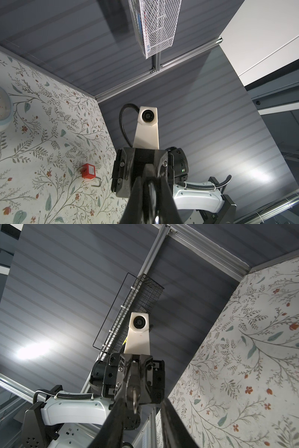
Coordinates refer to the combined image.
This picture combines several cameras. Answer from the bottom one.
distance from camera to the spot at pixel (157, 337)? Approx. 24.4 in
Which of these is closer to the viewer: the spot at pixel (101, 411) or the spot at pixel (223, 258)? The spot at pixel (101, 411)
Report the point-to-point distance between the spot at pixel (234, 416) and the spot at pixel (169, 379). Approx. 15.2 in
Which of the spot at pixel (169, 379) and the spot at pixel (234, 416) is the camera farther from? The spot at pixel (169, 379)
